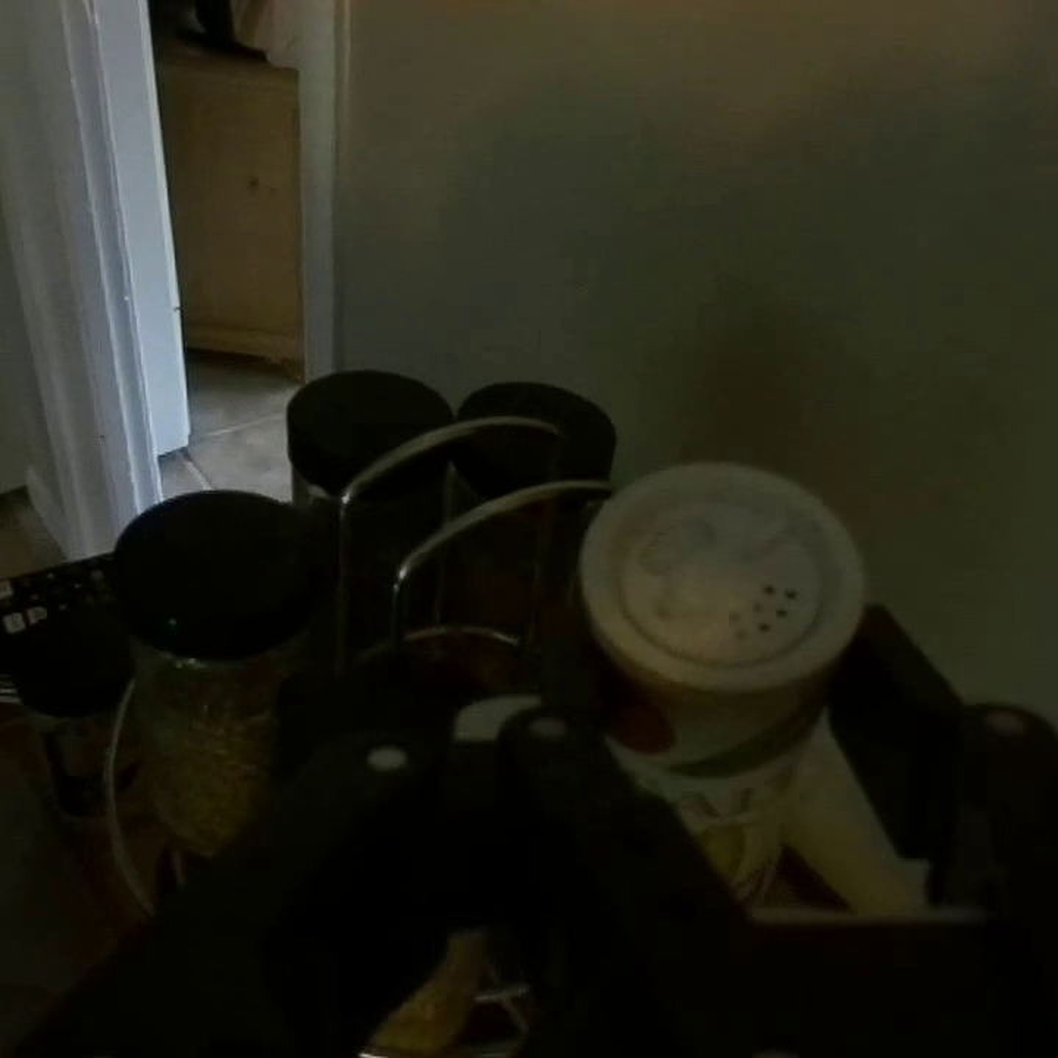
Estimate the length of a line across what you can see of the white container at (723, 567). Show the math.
Physical size ≈ 3.6 cm
Edges: (591, 628), (820, 707)
Size in the image = sqrt((820 - 591)^2 + (707 - 628)^2) = 242 px
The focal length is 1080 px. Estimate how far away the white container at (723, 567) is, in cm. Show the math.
Distance = focal length * physical size / size in the image = 1080 * 3.6 / 242 = 16.1 cm
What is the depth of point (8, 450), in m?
1.747
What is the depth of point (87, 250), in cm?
139.1
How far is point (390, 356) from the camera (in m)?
0.652
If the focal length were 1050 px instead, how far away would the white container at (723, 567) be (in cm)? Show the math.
Distance = focal length * physical size / size in the image = 1050 * 3.6 / 242 = 15.6 cm
